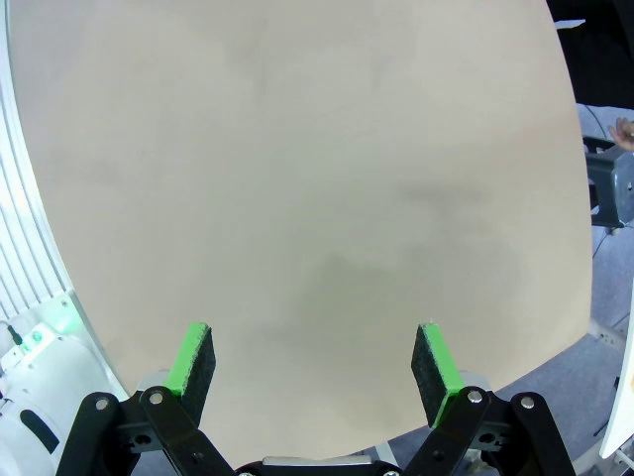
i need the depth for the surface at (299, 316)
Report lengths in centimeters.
Close to 33.3 cm.
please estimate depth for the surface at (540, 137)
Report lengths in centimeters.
It's 33.1 cm away.
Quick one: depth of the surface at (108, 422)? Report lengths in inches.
Close to 3.0 in.
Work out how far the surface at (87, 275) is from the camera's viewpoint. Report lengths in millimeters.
The depth is 294 mm.
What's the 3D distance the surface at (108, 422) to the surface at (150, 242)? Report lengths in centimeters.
About 24.6 cm.
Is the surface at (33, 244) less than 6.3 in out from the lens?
No.
